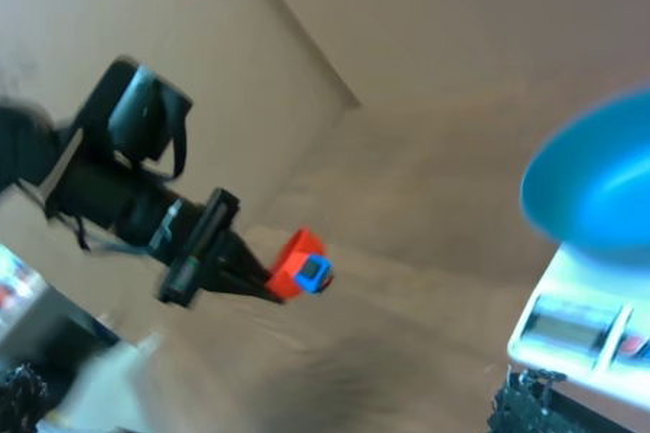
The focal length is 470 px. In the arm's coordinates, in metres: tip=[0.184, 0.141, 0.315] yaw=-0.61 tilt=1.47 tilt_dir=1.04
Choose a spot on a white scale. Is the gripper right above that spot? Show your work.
White scale: pixel (630, 328)
Spot straight below the gripper: below the image
Gap right in the image: about 0.099 m
Gap up in the image: about 0.199 m
Image right, in the arm's axes = (cos(yaw), sin(yaw)) = (cos(-0.61), sin(-0.61)) = (0.820, -0.573)
Image up, in the arm's axes = (-sin(yaw), cos(yaw)) = (0.573, 0.820)
Move = gap right * image right + gap up * image up = 0.099 * (0.820, -0.573) + 0.199 * (0.573, 0.820) = (0.195, 0.106) m
New position = tip + move = (0.184, 0.141) + (0.195, 0.106) = (0.379, 0.247) m
Length of the move = sqrt(0.195^2 + 0.106^2) = 0.222 m
Lined up (within 0.02 m)? 0.222 >= 0.02, so no
